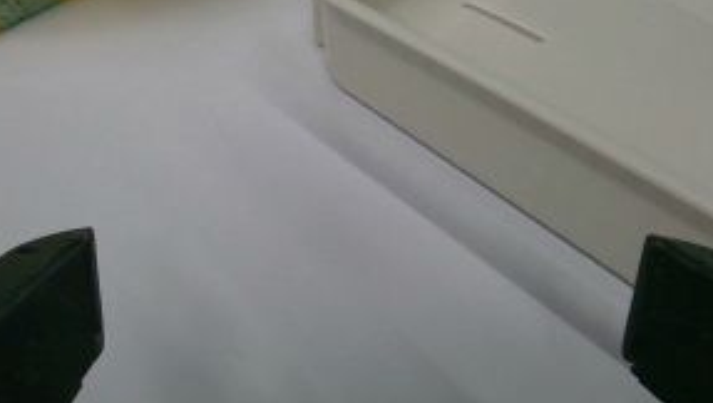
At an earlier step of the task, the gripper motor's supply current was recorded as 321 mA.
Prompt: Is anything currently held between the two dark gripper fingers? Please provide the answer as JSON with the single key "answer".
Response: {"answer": "no"}

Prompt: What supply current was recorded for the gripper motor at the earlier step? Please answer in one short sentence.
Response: The recorded supply current was 321 mA.

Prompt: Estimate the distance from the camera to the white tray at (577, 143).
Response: I'd estimate 13 centimetres.

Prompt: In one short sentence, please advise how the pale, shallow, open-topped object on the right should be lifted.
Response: It should be gripped firmly by its rim and kept level as it is lifted.

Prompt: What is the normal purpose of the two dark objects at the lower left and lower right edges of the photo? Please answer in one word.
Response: Gripping

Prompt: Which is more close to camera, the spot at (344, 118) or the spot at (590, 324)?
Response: That would be the spot at (590, 324).

